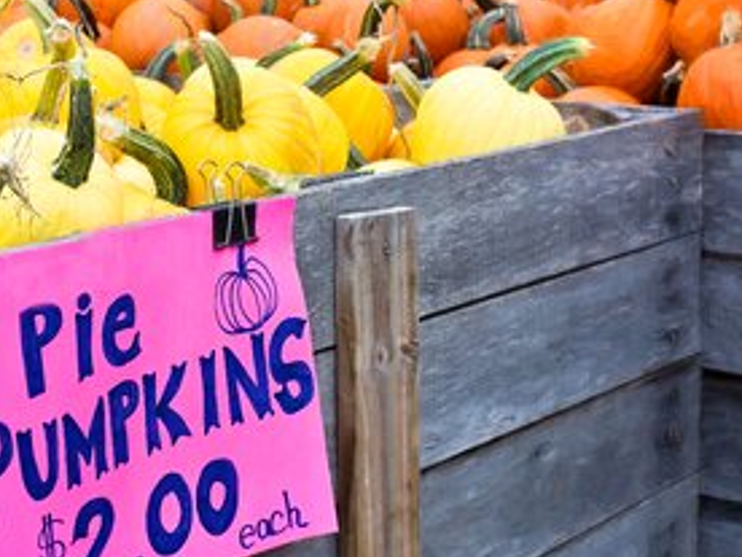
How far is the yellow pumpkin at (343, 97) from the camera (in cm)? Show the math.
Edges: (281, 49), (387, 153)
Real span ≈ 22.9 cm
Span in the image = √((387 - 281)² + (153 - 49)²) = 148 px
Focal length ≈ 1730 px
Distance from the camera = focal length × real span / span in the image = 1730 × 22.9 / 148 = 267.7 cm
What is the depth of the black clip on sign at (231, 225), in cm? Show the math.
Edges: (234, 201), (233, 247)
Real span ≈ 5.1 cm
Span in the image = √((234 - 233)² + (247 - 201)²) = 46 px
Distance from the camera = focal length × real span / span in the image = 1730 × 5.1 / 46 = 191.8 cm
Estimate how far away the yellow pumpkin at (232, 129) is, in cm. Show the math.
Edges: (201, 33), (201, 205)
Real span ≈ 22.5 cm
Span in the image = 205 - 33 = 172 px
Distance from the camera = focal length × real span / span in the image = 1730 × 22.5 / 172 = 226.3 cm
